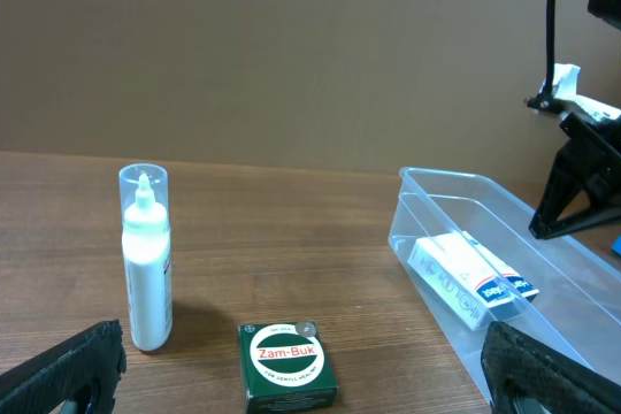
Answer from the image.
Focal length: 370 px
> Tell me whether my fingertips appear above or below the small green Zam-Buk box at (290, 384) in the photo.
above
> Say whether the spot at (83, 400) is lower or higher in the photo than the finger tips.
lower
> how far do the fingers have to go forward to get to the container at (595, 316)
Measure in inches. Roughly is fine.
7 in
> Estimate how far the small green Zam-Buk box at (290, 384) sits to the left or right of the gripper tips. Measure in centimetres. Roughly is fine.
left 1 cm
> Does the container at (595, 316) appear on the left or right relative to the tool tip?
right
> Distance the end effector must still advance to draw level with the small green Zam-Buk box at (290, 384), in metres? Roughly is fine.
0.11 m
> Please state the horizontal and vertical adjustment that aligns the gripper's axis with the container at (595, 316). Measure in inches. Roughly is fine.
right 10 in, then down 6 in
